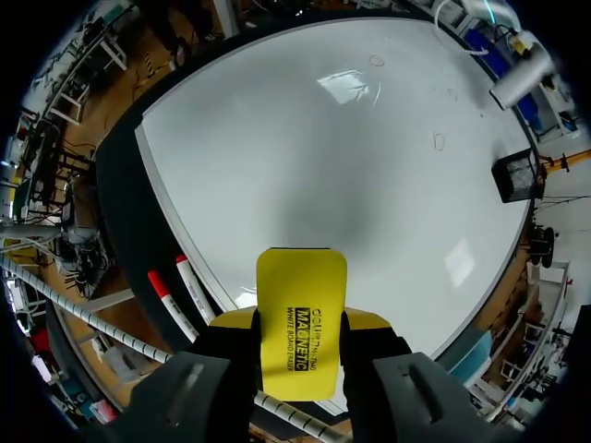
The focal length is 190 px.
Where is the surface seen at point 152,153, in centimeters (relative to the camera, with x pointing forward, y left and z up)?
(19.9, 20.5, 10.1)

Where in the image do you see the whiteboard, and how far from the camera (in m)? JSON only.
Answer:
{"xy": [305, 157], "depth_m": 0.202}

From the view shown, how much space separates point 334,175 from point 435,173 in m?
0.14

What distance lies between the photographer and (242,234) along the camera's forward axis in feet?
0.65

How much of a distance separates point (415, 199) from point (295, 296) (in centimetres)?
18.9

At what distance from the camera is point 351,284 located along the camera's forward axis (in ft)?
0.64

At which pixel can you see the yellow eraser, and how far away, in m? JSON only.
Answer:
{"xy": [301, 317], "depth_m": 0.093}

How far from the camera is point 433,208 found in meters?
0.20

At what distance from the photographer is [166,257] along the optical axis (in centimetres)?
19.6

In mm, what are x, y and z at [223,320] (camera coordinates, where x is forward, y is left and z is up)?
(84, 39, -47)

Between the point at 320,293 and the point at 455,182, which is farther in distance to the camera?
the point at 455,182

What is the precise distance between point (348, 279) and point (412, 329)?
0.400 feet

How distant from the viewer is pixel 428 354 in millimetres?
194

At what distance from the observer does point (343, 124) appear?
0.674ft

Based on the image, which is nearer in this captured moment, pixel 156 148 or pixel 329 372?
pixel 329 372

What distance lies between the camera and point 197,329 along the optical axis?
0.20 meters

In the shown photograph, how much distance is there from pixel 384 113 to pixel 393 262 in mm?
189

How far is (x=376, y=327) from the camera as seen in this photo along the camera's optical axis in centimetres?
8.0
